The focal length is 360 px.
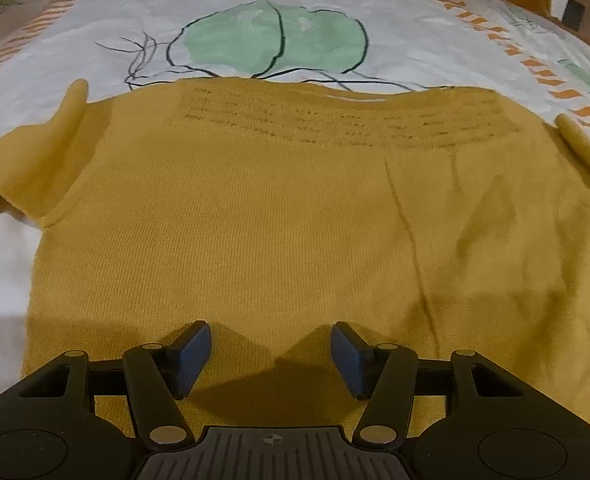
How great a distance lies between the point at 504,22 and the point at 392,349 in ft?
2.68

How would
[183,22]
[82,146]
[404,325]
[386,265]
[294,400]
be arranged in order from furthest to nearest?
1. [183,22]
2. [82,146]
3. [386,265]
4. [404,325]
5. [294,400]

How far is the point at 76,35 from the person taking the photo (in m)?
0.39

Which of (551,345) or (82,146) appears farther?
(82,146)

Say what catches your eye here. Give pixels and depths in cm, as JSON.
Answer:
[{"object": "mustard-yellow knitted sweater", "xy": [276, 216], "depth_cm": 19.2}, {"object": "bedsheet", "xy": [37, 49], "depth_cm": 36.0}]

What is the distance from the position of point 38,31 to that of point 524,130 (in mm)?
708

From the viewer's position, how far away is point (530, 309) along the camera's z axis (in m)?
0.16

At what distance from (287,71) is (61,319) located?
0.862ft

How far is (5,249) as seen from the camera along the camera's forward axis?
0.16 m

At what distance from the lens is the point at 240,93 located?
0.27 m

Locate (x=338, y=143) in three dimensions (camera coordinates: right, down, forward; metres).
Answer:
(0.030, -0.065, 0.233)

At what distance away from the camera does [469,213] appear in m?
0.20

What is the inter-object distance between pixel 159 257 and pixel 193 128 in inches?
4.39

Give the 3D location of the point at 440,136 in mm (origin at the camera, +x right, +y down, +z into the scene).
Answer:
(112, -79, 248)

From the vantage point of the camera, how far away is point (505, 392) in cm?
7.3

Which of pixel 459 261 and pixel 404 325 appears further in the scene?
pixel 459 261

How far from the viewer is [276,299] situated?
0.530 feet

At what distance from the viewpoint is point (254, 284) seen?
16.5cm
